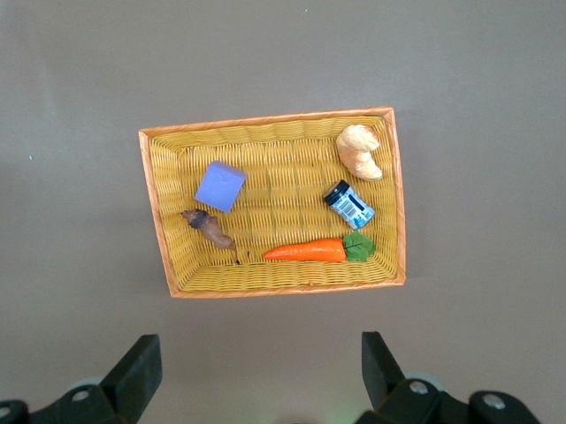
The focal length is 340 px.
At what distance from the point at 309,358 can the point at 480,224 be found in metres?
0.395

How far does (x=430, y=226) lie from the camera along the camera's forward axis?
596 millimetres

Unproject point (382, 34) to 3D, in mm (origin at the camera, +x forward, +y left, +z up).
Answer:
(549, -158, 291)

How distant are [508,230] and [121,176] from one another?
27.12 inches

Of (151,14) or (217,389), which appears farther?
(217,389)

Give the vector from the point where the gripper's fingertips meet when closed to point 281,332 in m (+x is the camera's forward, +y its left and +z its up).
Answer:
(0.480, -0.005, -0.165)

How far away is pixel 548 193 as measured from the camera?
575mm

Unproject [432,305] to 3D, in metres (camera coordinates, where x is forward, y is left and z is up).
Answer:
(0.620, -0.269, -0.167)

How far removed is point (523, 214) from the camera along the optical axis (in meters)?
0.584

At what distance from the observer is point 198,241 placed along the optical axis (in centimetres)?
61.4

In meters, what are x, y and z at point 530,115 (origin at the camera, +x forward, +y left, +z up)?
(0.557, -0.403, 0.162)

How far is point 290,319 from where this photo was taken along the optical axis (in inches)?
25.15

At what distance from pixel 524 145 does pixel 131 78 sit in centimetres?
67.4

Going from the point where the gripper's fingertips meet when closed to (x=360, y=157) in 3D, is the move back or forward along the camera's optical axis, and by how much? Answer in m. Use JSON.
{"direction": "forward", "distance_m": 0.358}

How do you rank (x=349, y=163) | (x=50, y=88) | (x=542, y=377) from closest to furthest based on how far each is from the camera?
(x=349, y=163) < (x=50, y=88) < (x=542, y=377)

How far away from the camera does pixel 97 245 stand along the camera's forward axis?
2.085 ft

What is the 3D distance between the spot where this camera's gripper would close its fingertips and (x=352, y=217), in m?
0.413

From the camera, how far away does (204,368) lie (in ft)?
2.183

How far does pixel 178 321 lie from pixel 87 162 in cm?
33.8

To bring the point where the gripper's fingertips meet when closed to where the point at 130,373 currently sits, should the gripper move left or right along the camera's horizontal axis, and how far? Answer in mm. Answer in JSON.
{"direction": "left", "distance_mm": 44}

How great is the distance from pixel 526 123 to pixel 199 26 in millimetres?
564

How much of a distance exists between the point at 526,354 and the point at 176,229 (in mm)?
674

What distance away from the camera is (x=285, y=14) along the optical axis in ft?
1.813

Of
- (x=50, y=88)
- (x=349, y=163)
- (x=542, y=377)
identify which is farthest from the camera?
(x=542, y=377)

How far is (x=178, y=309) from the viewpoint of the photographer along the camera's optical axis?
648mm
